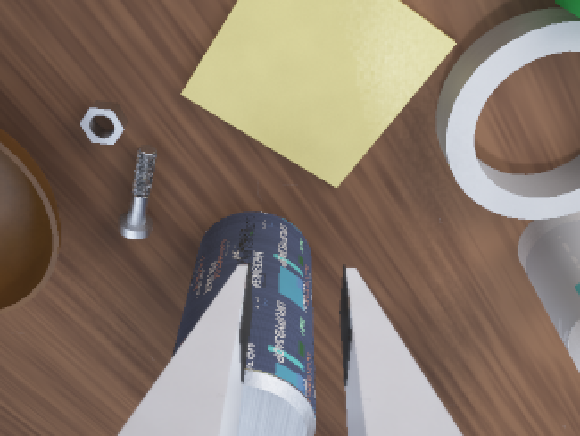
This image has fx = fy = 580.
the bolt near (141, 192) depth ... 0.31 m
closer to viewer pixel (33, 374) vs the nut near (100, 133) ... the nut near (100, 133)
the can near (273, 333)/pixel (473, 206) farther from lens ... pixel (473, 206)
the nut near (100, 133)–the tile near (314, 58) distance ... 0.12 m
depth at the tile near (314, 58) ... 0.28 m
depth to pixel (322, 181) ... 0.32 m
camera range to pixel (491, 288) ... 0.36 m
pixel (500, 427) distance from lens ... 0.43 m
